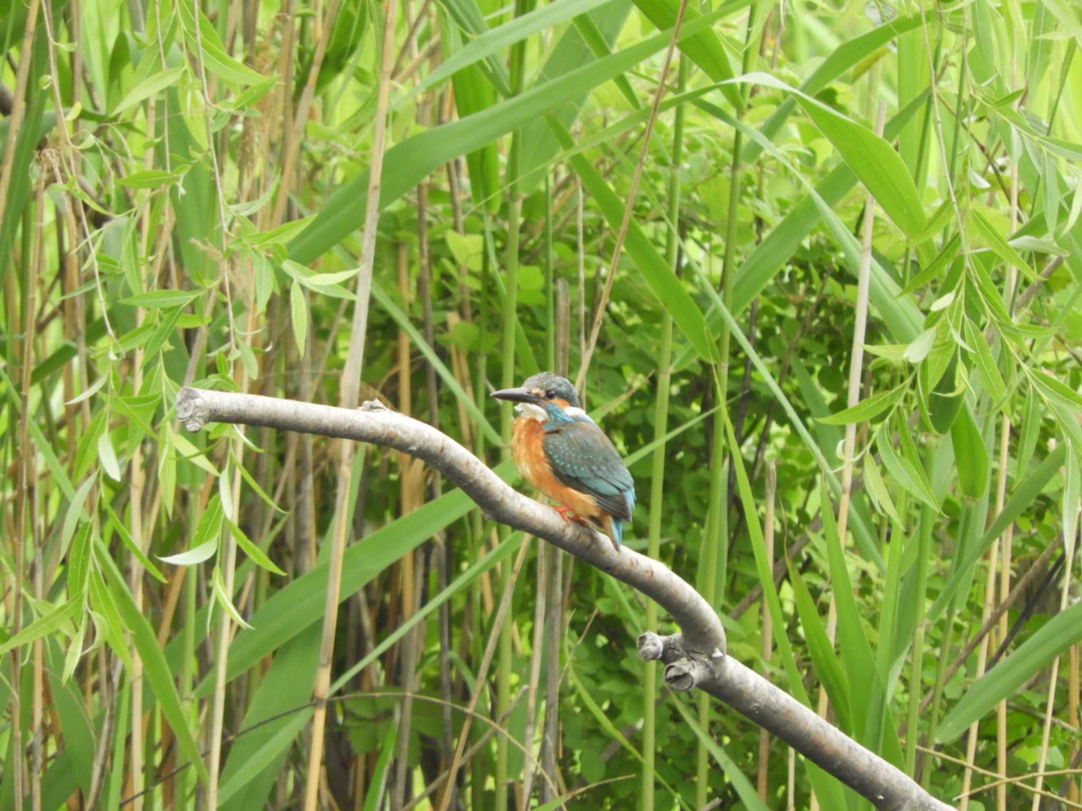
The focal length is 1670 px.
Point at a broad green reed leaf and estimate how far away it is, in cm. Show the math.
Pixel: (463, 142)
Endpoints: (290, 245), (710, 16)
Span in pixels = √((710 − 290)² + (245 − 16)²) = 478 px
Real span ≈ 33.8 cm
Depth = focal length × real span ÷ span in pixels = 1670 × 33.8 ÷ 478 = 118.1 cm
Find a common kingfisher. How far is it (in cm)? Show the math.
Pixel: (568, 454)
Endpoints: (523, 385), (622, 538)
Span in pixels = √((622 − 523)² + (538 − 385)²) = 182 px
Real span ≈ 12.9 cm
Depth = focal length × real span ÷ span in pixels = 1670 × 12.9 ÷ 182 = 118.4 cm
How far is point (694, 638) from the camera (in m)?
1.03
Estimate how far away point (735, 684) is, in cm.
102.2
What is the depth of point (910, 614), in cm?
121.5
